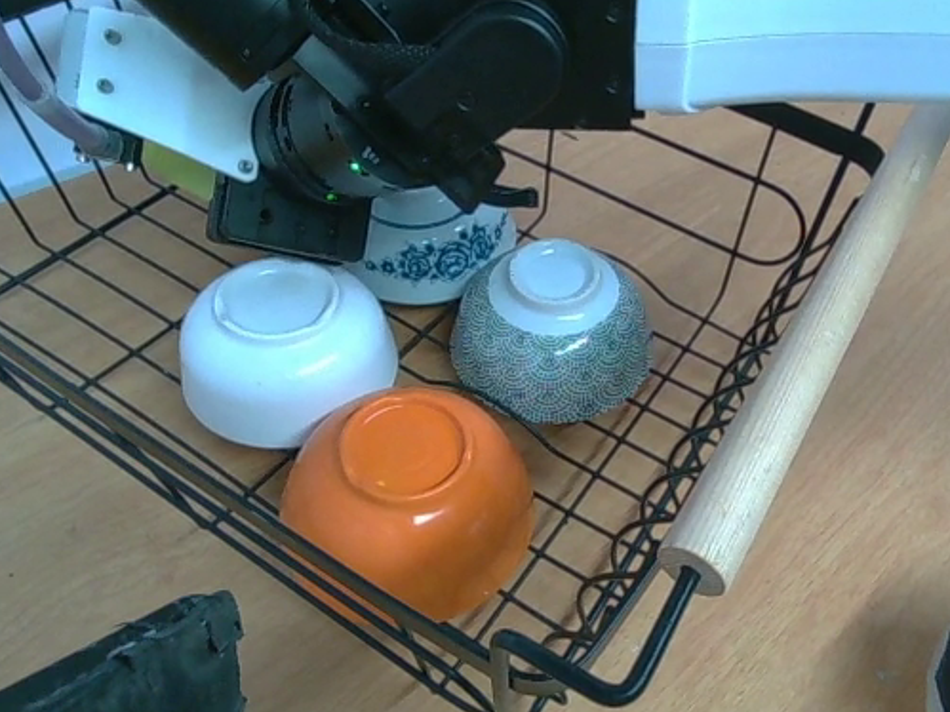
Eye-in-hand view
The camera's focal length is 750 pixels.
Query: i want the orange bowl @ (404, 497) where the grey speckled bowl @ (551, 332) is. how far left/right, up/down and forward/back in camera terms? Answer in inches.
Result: 2.2 inches right; 2.8 inches up; 3.1 inches forward.
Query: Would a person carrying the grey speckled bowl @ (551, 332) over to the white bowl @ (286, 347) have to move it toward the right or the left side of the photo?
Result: Left.
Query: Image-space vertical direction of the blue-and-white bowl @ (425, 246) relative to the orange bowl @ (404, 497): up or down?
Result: Up.
